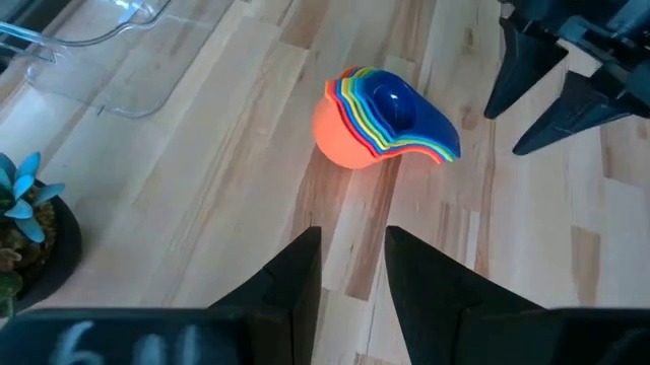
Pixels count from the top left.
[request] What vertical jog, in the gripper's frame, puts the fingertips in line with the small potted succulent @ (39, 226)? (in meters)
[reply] down 0.036 meters
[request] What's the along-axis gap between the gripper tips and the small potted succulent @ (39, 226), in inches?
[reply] ~3.2 inches
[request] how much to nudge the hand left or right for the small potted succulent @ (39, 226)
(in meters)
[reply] left 0.186 meters
